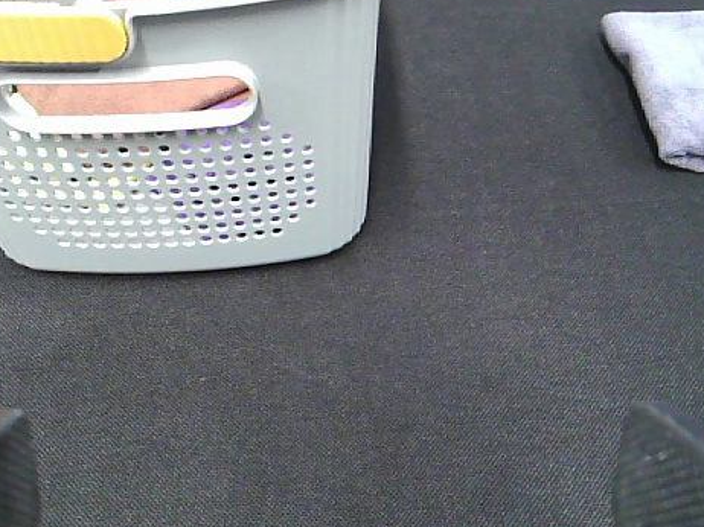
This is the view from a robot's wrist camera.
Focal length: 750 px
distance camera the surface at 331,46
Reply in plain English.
That's 12.9 inches.
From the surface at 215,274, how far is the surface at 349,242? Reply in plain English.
It comes to 3.3 inches.
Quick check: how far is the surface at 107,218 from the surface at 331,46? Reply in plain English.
It comes to 6.3 inches.
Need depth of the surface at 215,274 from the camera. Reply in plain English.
Maybe 17.6 inches.
